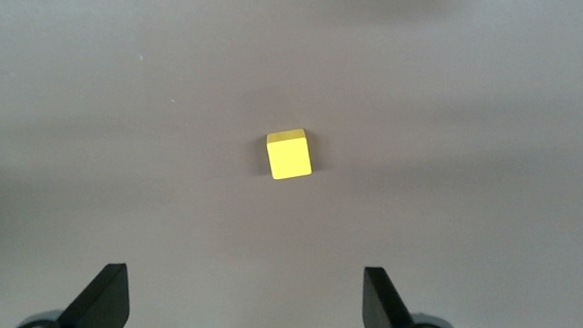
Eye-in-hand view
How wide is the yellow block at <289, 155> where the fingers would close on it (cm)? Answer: About 5.1 cm, judging by the image.
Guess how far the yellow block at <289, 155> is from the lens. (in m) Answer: Approximately 0.506 m.
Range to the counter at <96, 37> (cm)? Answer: 51.3 cm, roughly.
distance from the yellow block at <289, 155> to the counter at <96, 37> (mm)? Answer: 290 mm or so.
